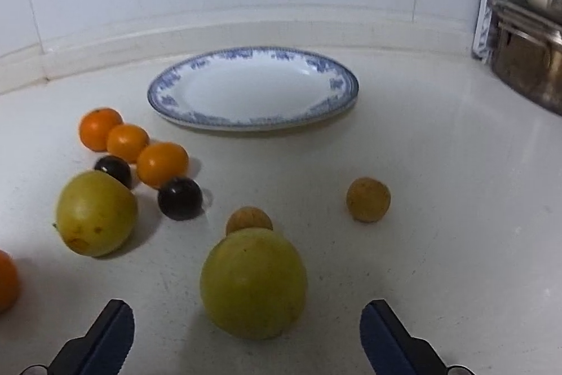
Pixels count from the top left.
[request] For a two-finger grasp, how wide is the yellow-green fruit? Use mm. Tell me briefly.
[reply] Best guess: 47 millimetres.
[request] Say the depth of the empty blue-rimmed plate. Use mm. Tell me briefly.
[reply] Maybe 334 millimetres.
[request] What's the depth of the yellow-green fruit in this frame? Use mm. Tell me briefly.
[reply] Roughly 133 millimetres.
